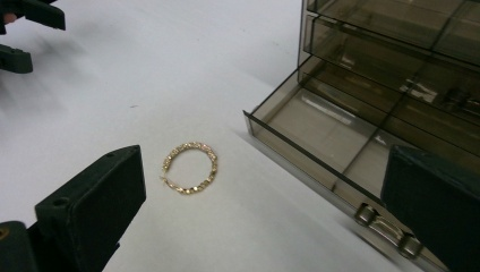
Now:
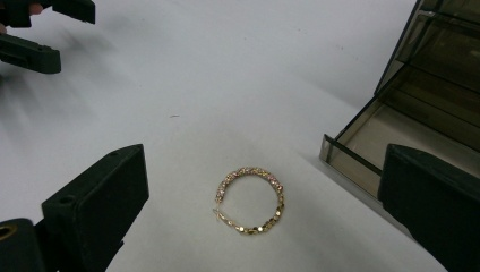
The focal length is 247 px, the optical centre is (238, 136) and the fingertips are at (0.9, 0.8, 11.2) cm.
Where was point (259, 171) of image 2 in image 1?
[199, 145]
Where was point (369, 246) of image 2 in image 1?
[279, 196]
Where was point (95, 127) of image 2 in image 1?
[65, 119]
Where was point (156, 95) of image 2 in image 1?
[119, 90]
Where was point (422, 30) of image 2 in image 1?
[312, 26]
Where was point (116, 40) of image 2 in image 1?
[86, 44]
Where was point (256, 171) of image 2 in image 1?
[196, 145]
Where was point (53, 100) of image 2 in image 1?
[28, 97]
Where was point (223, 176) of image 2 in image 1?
[170, 151]
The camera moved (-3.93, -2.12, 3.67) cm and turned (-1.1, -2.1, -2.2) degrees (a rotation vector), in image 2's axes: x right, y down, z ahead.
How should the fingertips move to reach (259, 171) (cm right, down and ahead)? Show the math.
Same point in image 1: (199, 145)
Lens distortion: small
Corrected for the turn = (199, 145) rotated by (1.1, 2.1, 2.2) degrees = (208, 139)
Shift in x = 208 - 259 = -51 px
Pixels from centre = 208 - 238 = -30 px
Depth = (focal length * move right - pixels from centre * move ahead) / shift = (247 * (-3.93) - (-30) * 3.67) / (-51) = (-970.71 - (-110.1)) / (-51) = -860.61 / (-51) = 16.9 cm
Right of the camera = (x - centre x) * depth / focal length = (259 - 238) * 16.9 / 247 = 1.4 cm
Down from the camera = (y - centre y) * depth / focal length = (171 - 136) * 16.9 / 247 = 2.4 cm
From the fingertips = (right, down, depth) - fingertips = (1.4, 2.4, 16.9) - (0.9, 0.8, 11.2) = (0.5, 1.6, 5.7) cm
Between the fingers? no
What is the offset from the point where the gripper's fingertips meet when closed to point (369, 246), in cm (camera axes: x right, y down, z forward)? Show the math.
Same point in image 1: (279, 196)
Lens distortion: small
Corrected for the turn = (279, 196) rotated by (1.1, 2.1, 2.2) degrees = (286, 193)
Shift in x = 286 - 369 = -83 px
Pixels from centre = 286 - 238 = 48 px
Depth = (focal length * move right - pixels from centre * move ahead) / shift = (247 * (-3.93) - 48 * 3.67) / (-83) = (-970.71 - 176.16) / (-83) = -1146.87 / (-83) = 13.8 cm
Right of the camera = (x - centre x) * depth / focal length = (369 - 238) * 13.8 / 247 = 7.3 cm
Down from the camera = (y - centre y) * depth / focal length = (246 - 136) * 13.8 / 247 = 6.1 cm
From the fingertips = (right, down, depth) - fingertips = (7.3, 6.1, 13.8) - (0.9, 0.8, 11.2) = (6.4, 5.3, 2.6) cm
Between the fingers? no
